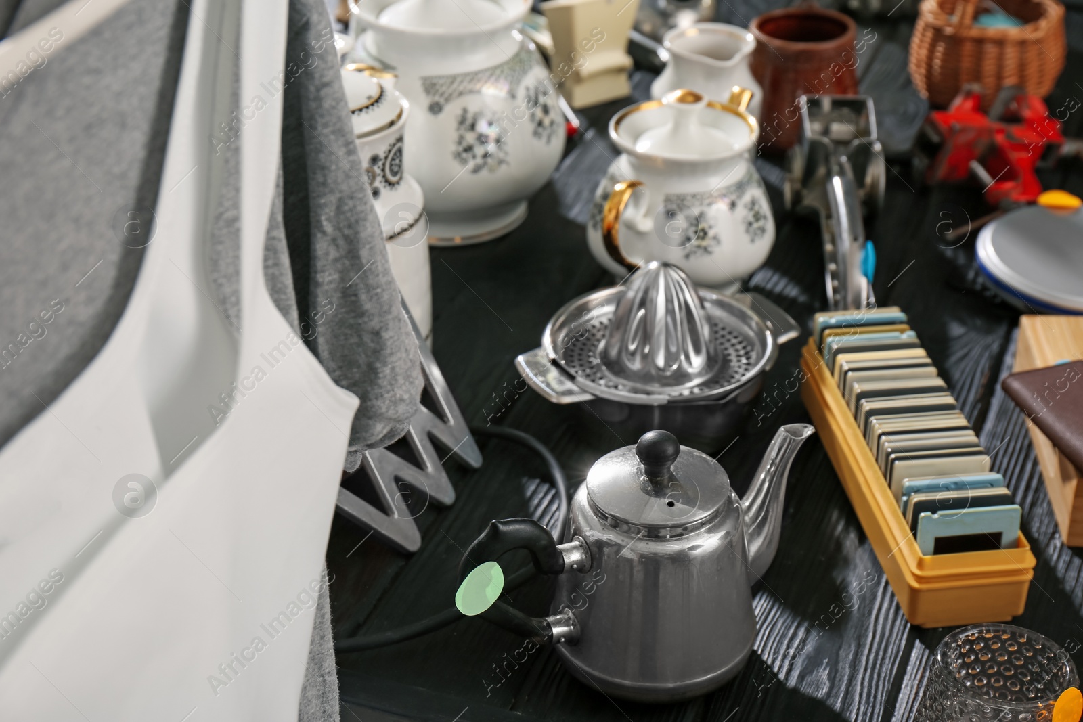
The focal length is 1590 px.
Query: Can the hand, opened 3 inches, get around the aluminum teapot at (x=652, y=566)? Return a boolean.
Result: False
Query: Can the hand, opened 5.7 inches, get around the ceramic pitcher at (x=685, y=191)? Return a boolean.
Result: True
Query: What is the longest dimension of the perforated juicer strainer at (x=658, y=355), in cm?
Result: 16.0 centimeters.
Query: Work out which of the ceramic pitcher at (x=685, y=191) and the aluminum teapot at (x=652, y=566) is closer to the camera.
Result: The aluminum teapot.
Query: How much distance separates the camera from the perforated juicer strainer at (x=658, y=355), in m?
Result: 0.905 meters.
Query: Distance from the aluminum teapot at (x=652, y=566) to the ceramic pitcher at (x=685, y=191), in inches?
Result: 12.8 inches.
